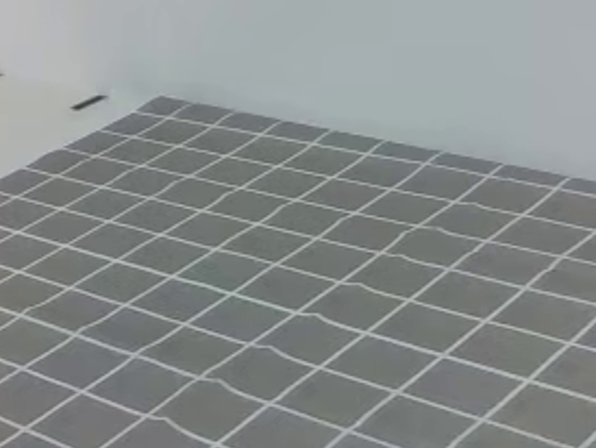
**What's the z-distance of the point at column 377, row 338 from the camera (centimeters)? Leave out the unit.**
67.3

**Of the point at column 551, row 42 and the point at column 516, row 320, is the latter farther from the camera? (yes/no)**
no

**How far from the camera would you say the point at column 520, row 446 is (centimeters)? Leave out the unit.**
57.3

